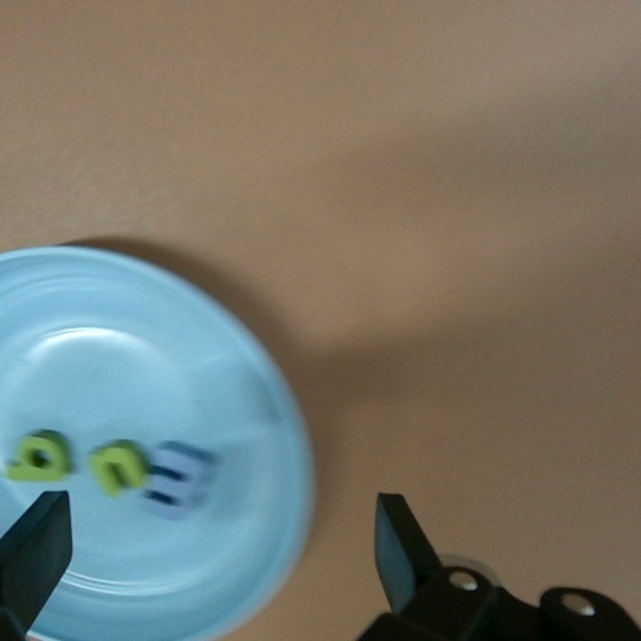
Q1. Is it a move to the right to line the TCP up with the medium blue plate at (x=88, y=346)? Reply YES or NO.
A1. NO

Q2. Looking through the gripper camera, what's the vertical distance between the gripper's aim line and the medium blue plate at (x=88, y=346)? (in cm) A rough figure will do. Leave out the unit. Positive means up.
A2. +5

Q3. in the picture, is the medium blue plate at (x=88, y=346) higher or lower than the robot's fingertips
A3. higher

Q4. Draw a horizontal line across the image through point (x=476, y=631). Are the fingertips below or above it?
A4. above

